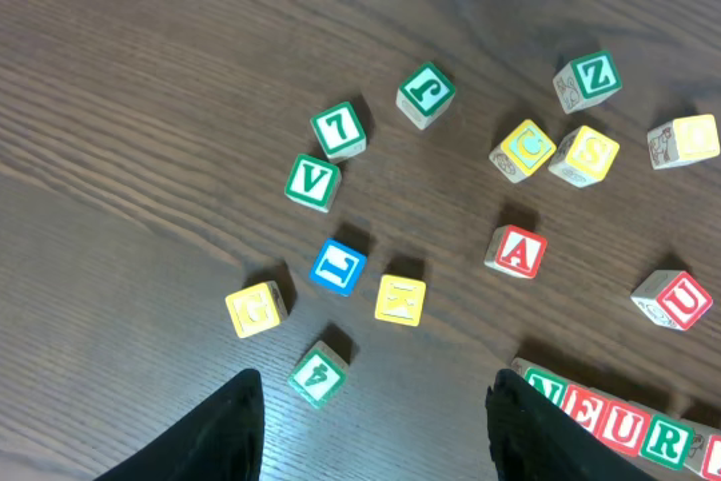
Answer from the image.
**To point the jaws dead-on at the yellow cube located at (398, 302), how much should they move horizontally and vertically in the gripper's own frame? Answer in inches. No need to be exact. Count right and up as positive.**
1, -4

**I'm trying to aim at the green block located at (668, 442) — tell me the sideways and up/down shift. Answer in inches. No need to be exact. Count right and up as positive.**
8, -7

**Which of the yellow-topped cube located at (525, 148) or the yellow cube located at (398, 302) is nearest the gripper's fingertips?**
yellow cube

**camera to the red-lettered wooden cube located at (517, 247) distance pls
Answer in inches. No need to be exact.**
12

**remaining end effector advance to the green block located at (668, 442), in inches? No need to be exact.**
5

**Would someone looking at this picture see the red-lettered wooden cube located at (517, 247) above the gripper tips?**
yes

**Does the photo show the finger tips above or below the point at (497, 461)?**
above

